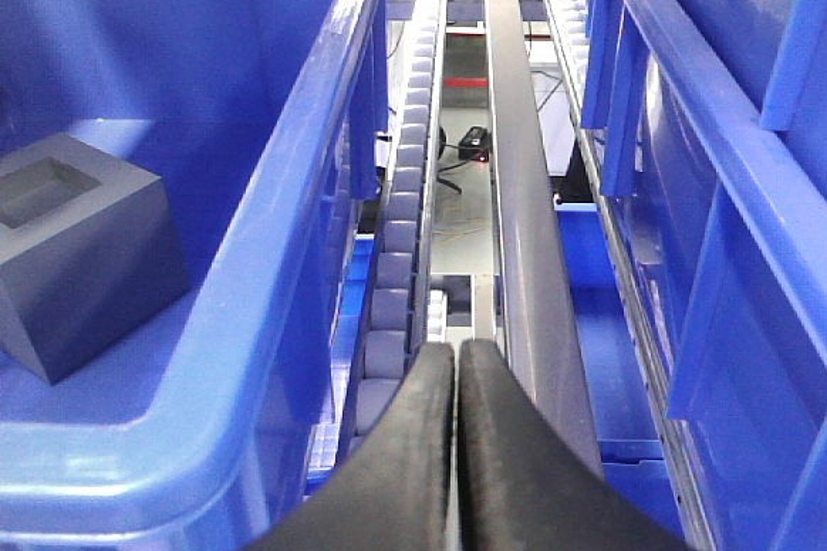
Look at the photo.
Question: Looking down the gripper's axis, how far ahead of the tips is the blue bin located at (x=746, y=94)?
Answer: 17.6cm

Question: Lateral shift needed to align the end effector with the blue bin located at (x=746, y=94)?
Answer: 11.8cm right

